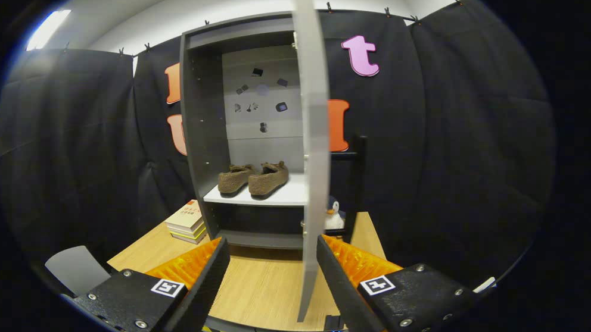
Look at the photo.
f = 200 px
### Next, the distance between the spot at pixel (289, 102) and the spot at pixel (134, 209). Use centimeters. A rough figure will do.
121 centimeters

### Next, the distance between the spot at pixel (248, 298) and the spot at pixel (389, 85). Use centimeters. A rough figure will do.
121 centimeters

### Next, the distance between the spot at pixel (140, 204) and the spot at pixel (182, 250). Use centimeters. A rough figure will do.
63 centimeters

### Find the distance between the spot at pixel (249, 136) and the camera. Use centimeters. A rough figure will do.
77 centimeters

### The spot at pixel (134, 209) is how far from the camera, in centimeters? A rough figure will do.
93 centimeters

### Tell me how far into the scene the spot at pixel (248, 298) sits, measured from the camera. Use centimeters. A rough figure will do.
45 centimeters

